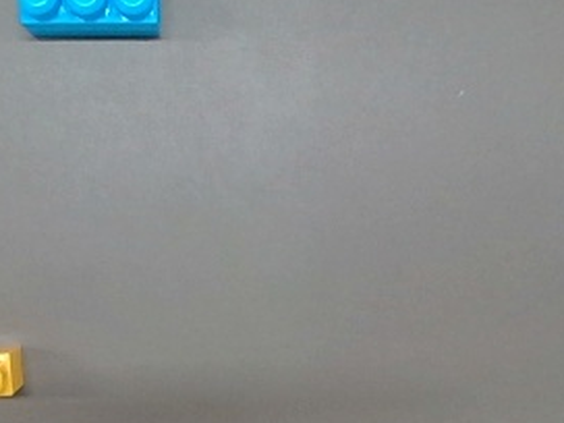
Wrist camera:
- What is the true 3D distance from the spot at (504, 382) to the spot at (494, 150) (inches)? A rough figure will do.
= 7
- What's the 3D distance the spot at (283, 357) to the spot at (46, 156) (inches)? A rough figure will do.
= 9
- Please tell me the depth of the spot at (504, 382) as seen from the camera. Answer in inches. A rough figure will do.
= 25
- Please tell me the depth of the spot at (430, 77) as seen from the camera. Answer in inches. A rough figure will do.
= 24
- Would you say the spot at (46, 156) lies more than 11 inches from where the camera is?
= Yep.
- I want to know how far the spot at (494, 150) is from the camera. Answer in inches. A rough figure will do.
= 25
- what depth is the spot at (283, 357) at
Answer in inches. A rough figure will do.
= 24
